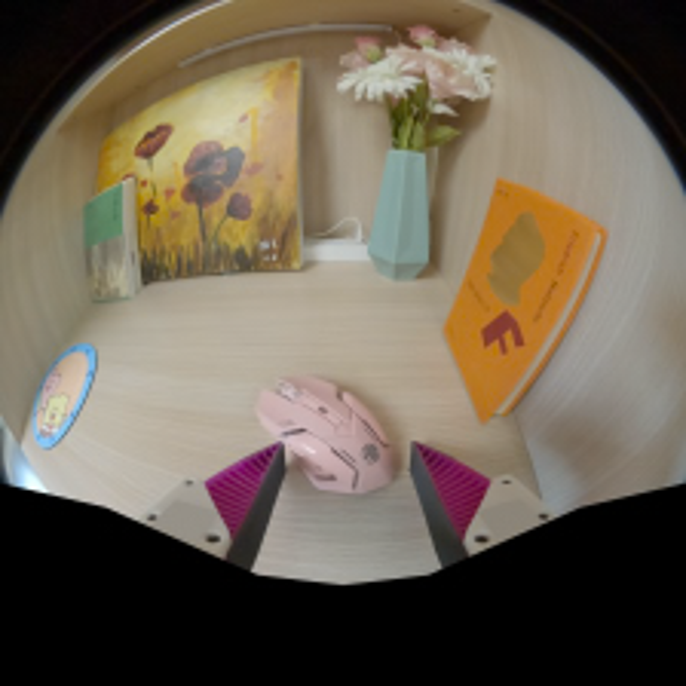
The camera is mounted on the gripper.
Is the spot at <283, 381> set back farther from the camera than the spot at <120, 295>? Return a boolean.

false

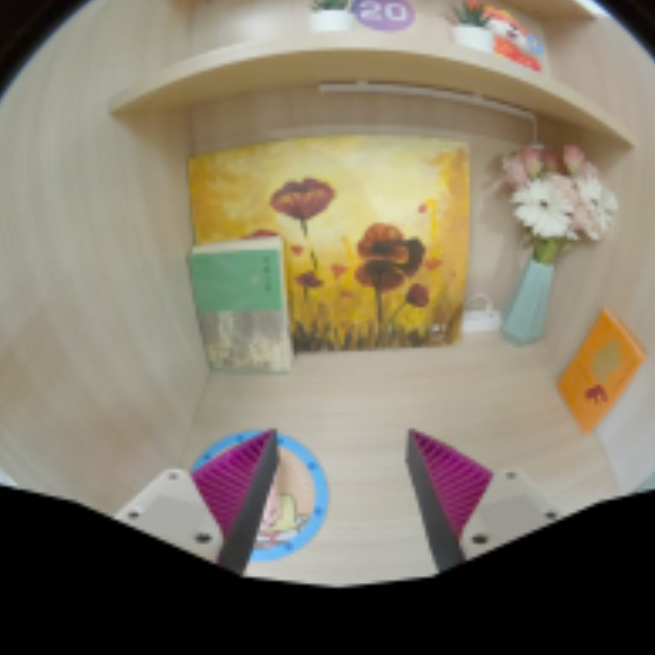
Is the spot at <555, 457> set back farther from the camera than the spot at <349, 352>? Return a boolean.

false

